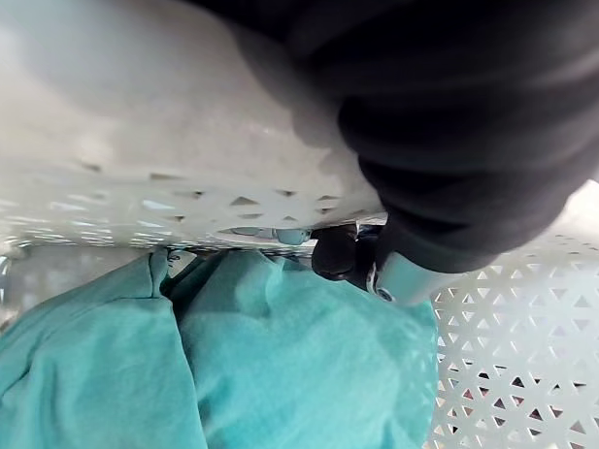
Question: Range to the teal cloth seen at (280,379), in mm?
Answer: 134mm.

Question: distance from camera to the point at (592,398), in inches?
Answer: 5.7in.

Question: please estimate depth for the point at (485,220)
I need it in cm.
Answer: 6.1cm.

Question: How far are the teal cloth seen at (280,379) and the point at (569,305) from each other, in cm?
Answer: 17.2cm.

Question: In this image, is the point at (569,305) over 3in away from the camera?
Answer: Yes.

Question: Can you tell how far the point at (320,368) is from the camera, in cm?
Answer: 14.4cm.

